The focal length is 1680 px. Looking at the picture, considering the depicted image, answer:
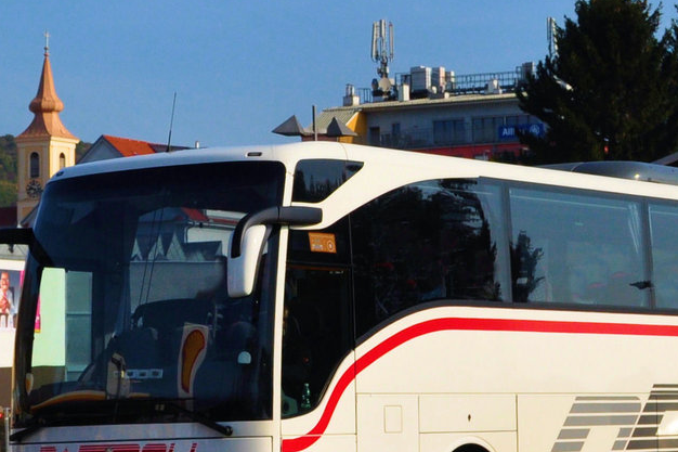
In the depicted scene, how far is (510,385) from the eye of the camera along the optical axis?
14468mm

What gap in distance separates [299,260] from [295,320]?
46cm

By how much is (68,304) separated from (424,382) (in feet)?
9.55

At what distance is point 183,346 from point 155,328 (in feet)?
0.82

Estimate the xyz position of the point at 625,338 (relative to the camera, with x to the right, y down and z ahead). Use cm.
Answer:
(272, 107, 1589)

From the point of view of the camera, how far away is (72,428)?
12.5 m

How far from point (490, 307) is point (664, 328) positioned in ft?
9.19

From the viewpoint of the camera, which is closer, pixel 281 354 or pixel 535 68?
pixel 281 354

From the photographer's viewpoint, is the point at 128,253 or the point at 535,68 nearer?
the point at 128,253

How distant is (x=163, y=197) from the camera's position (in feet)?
42.0

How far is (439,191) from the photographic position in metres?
14.1

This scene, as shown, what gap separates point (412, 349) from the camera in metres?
13.4

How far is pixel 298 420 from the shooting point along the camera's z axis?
1227cm

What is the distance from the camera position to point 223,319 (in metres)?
12.2

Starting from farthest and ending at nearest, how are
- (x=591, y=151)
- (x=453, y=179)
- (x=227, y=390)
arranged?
(x=591, y=151), (x=453, y=179), (x=227, y=390)

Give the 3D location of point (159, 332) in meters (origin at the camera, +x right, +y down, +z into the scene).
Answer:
(-1.31, 0.78, 12.27)

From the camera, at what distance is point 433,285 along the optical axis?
1381 centimetres

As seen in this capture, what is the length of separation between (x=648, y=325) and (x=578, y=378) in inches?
50.7

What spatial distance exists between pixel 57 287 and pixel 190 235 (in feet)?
3.98

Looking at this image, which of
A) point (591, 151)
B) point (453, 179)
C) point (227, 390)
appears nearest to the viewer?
point (227, 390)

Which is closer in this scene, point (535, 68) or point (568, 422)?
point (568, 422)

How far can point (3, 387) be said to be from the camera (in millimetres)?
68854

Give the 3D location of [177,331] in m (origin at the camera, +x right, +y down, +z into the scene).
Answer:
(-1.18, 0.77, 12.25)
